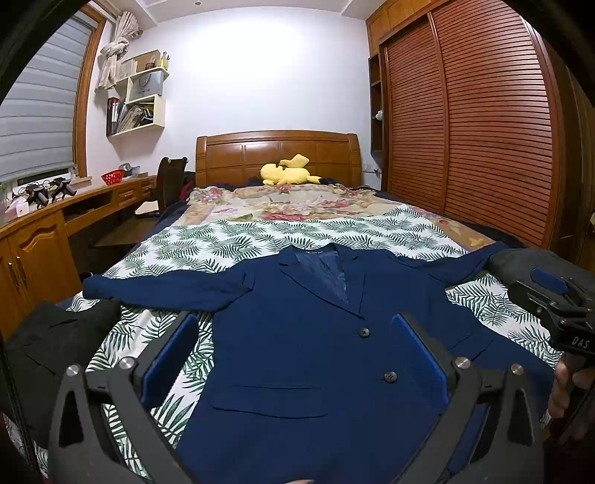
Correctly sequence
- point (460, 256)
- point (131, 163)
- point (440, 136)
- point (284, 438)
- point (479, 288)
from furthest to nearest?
point (131, 163) > point (440, 136) > point (460, 256) > point (479, 288) > point (284, 438)

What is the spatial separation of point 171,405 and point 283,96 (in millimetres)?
2182

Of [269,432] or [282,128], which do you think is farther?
[282,128]

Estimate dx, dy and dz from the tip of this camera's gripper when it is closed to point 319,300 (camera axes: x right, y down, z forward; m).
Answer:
(0.049, 0.069, 0.310)

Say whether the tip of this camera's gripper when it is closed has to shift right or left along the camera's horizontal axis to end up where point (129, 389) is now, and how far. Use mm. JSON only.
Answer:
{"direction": "left", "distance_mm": 54}

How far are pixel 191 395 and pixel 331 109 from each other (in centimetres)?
223.6

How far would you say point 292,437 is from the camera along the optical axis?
173 mm

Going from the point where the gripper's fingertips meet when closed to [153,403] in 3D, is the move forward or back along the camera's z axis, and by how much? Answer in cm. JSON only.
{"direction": "back", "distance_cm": 7.4}

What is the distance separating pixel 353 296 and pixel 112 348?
1.539 feet

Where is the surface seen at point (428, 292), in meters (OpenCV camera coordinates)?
(0.273, 0.091, 0.406)

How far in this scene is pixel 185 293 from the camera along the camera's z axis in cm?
42.0

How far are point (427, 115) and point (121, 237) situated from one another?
1996 mm

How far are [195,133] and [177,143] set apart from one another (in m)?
0.19

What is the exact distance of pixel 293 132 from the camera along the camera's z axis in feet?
6.01

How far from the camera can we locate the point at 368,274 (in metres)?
0.52

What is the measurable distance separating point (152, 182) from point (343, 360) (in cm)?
208.2

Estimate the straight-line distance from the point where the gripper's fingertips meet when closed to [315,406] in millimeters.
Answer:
169

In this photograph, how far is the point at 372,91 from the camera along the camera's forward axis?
1765 mm

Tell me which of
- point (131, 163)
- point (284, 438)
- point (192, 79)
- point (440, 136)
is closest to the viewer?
point (284, 438)

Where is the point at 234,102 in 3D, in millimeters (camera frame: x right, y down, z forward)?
(-538, -1293, 1682)

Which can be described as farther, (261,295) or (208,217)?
(208,217)

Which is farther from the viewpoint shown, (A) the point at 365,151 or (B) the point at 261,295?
(A) the point at 365,151

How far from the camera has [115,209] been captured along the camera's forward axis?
1165 mm

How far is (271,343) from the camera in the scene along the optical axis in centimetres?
32.0

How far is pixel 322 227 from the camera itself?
3.021ft

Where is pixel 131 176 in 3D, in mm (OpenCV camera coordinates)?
(-1516, -662, 1639)

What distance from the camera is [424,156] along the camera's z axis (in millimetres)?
1200
